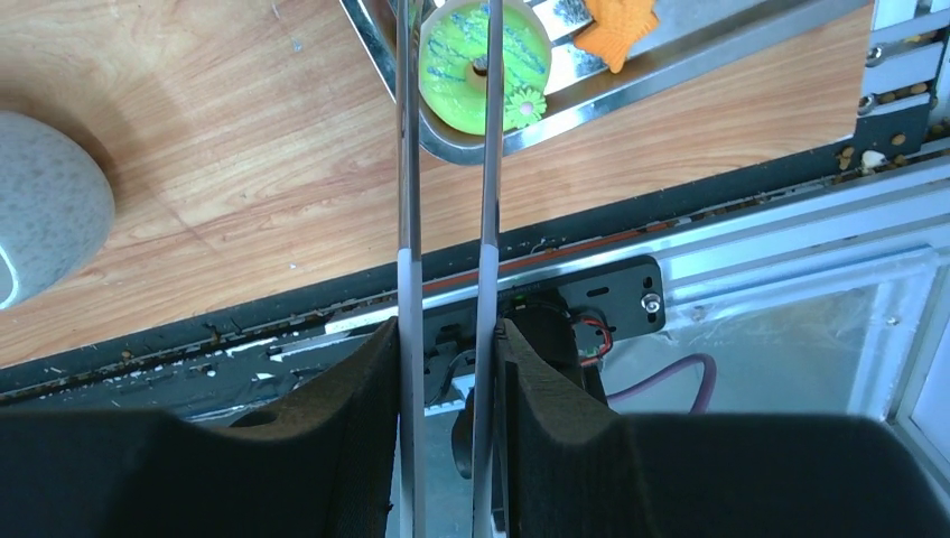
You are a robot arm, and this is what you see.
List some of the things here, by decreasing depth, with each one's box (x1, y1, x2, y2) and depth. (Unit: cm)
1. metal tray: [341, 0, 867, 165]; 24.8 cm
2. gray speckled cup: [0, 111, 114, 309]; 24.2 cm
3. green donut: [419, 0, 551, 136]; 22.0 cm

